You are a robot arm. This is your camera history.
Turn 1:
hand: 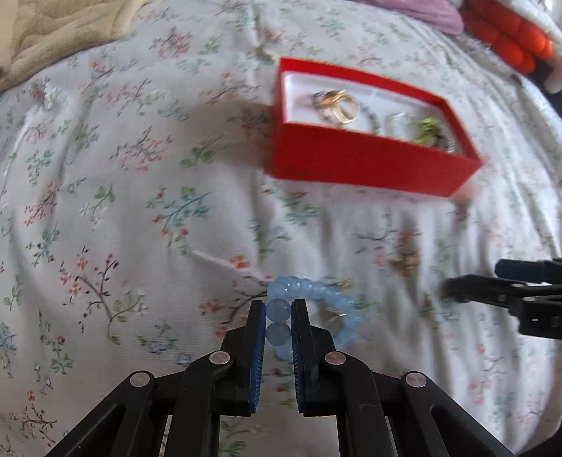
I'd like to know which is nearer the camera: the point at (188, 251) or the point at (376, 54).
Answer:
the point at (188, 251)
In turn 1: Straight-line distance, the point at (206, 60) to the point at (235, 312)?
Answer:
283 mm
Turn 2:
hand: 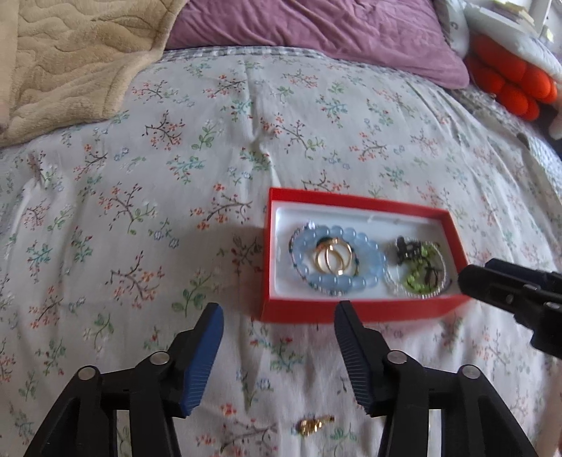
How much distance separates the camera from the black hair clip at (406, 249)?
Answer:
203 mm
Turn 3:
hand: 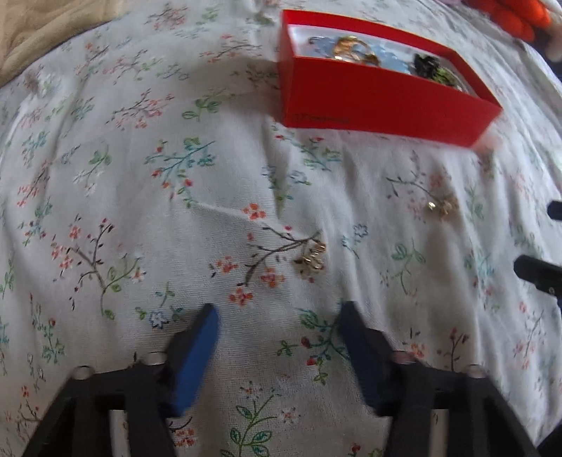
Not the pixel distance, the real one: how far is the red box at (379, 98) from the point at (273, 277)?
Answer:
132 mm
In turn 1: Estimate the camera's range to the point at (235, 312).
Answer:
149 mm
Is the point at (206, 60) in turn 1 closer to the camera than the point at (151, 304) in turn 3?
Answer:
no
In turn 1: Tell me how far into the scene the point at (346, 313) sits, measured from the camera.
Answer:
161 mm
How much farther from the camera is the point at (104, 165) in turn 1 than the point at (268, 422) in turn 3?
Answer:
83 mm
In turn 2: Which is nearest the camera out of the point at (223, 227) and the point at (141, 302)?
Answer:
the point at (141, 302)
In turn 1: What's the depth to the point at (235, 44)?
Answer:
265 mm
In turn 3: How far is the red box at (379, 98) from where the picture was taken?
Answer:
144 mm
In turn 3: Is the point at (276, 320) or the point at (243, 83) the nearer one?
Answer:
the point at (276, 320)
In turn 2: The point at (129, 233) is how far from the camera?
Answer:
220 mm
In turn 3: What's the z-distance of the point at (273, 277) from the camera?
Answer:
126 mm
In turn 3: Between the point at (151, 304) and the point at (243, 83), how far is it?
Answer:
169 mm
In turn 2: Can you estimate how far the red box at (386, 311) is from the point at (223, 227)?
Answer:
160 mm
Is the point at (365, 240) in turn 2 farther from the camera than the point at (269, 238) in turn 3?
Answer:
yes
